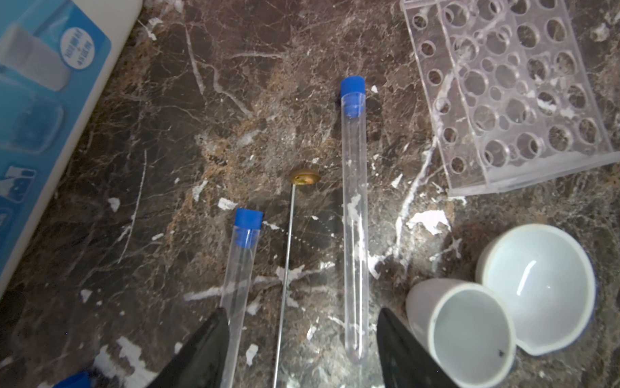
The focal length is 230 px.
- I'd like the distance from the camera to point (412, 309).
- 13cm
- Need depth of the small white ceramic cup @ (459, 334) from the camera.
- 13cm
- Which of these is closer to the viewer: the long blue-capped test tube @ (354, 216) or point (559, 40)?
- the long blue-capped test tube @ (354, 216)
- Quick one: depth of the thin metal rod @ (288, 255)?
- 14cm
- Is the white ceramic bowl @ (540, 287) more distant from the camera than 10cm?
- yep
